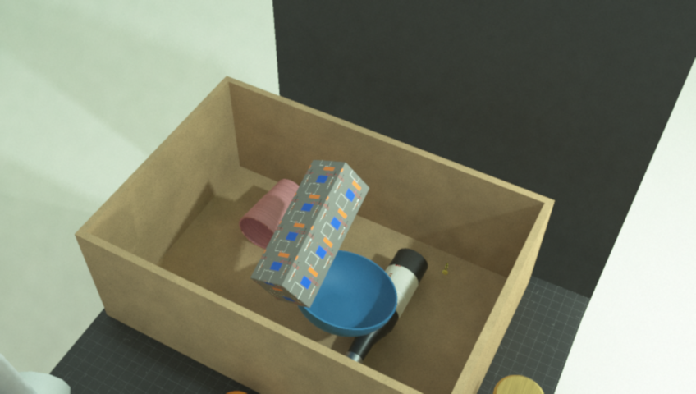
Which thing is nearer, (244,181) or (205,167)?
(205,167)

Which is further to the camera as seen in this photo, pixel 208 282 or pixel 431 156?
pixel 208 282

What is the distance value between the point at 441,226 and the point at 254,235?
33.4 cm

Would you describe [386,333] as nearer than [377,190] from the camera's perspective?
Yes

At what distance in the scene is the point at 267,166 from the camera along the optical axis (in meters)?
1.517

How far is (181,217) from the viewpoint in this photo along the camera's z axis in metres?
1.429

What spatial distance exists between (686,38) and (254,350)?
0.783 m

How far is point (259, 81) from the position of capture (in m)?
2.656

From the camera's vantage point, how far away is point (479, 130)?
151.2 centimetres

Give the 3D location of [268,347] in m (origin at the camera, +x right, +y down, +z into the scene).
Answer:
(-0.111, 0.210, 1.121)

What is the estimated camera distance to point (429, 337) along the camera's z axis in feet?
4.327

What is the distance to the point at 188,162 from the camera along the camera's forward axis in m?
1.377

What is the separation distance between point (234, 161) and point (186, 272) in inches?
9.78

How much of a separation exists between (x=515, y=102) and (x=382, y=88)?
0.268 m

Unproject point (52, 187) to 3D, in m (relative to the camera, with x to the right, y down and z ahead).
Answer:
(-0.865, -0.028, 2.347)

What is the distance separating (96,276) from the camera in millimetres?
1250

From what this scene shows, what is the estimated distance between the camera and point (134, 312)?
127.7 centimetres
